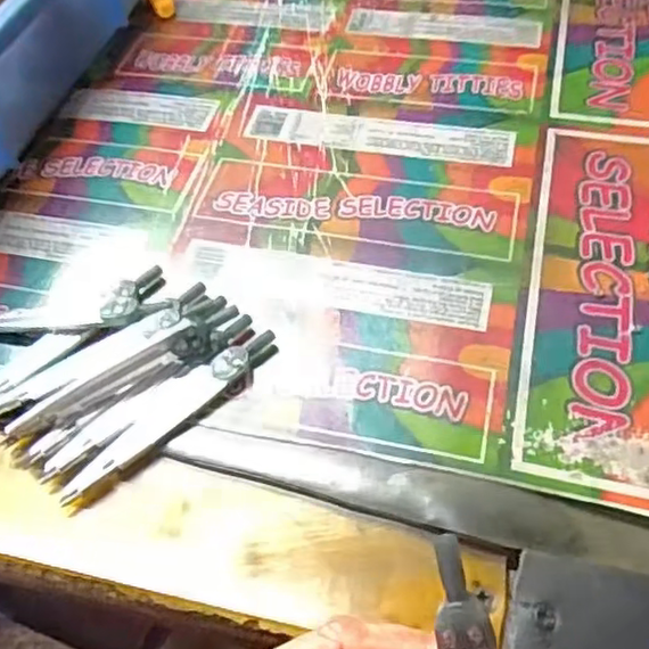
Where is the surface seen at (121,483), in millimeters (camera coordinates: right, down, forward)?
(-84, 66, 299)

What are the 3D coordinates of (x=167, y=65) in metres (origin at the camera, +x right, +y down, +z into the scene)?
(-0.102, -0.169, 0.474)

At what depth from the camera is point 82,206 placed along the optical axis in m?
0.401

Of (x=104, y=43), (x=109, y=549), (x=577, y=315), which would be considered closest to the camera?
(x=109, y=549)

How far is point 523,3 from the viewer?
1.617 feet

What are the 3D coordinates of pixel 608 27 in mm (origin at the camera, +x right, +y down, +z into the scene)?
(182, -190, 473)

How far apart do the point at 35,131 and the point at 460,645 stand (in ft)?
1.242

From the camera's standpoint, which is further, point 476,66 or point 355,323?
point 476,66

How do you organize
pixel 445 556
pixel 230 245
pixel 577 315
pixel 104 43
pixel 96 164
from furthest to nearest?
pixel 104 43 → pixel 96 164 → pixel 230 245 → pixel 577 315 → pixel 445 556

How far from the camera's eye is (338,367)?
0.328 meters

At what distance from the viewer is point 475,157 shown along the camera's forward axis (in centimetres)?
40.6

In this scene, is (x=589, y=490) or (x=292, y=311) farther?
(x=292, y=311)

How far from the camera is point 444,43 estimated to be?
1.546 feet

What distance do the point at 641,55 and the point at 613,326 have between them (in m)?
0.215

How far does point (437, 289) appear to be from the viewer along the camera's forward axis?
35.2 centimetres

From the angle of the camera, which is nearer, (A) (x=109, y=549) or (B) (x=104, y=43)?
(A) (x=109, y=549)

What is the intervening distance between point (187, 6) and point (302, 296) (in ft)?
0.926

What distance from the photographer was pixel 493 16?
1.594ft

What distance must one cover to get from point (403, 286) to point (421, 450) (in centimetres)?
8.9

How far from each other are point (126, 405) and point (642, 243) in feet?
0.845

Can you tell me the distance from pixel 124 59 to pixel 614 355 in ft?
1.174

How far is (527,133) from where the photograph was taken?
41.4 centimetres

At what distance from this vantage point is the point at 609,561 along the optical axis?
0.890ft
